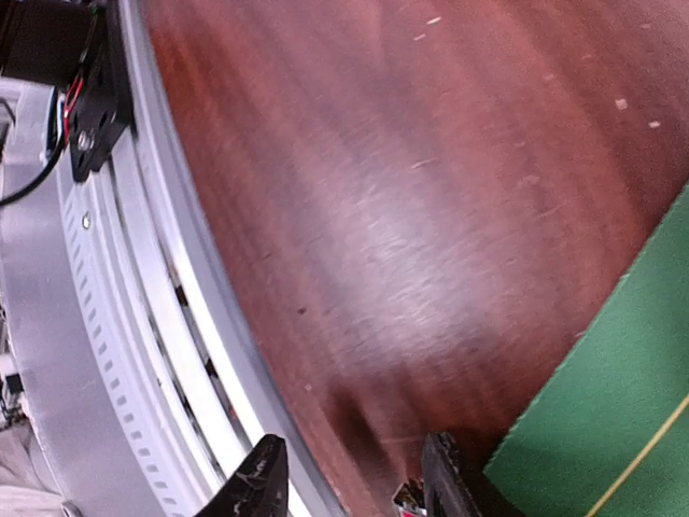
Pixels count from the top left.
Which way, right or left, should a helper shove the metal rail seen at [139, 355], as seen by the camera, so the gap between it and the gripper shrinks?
Right.
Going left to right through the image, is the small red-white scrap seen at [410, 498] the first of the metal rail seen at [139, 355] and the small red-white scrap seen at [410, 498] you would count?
No.
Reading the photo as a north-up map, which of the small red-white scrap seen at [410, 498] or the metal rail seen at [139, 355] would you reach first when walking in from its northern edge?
The metal rail.
